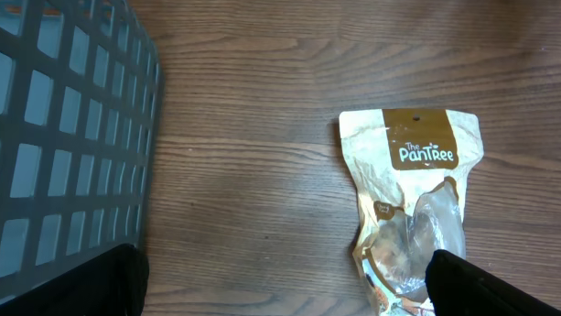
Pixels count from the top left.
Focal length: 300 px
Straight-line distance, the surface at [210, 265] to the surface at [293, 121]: 18.1 cm.
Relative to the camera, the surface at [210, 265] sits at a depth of 32.0 cm.
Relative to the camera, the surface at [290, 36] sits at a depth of 34.6 cm.
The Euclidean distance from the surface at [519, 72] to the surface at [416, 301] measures 27.9 cm.
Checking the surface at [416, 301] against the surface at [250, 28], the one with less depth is the surface at [416, 301].
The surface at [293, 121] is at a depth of 33.4 cm.
